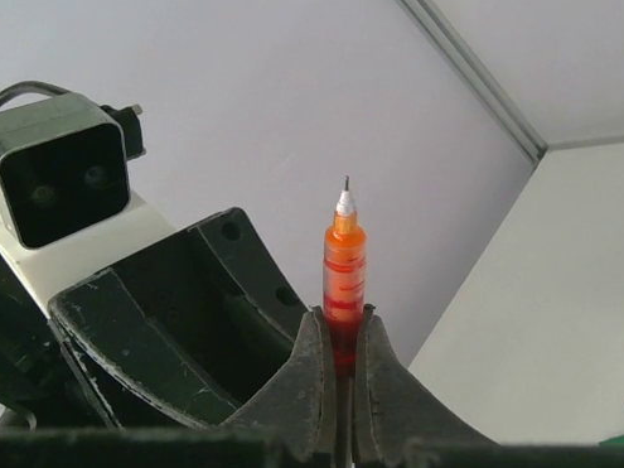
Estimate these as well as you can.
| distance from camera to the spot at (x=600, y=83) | 75.7 centimeters. |
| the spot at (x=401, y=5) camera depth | 85.5 centimeters. |
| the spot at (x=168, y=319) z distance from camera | 18.6 centimeters. |
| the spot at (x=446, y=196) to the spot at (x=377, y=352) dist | 82.9 centimeters. |
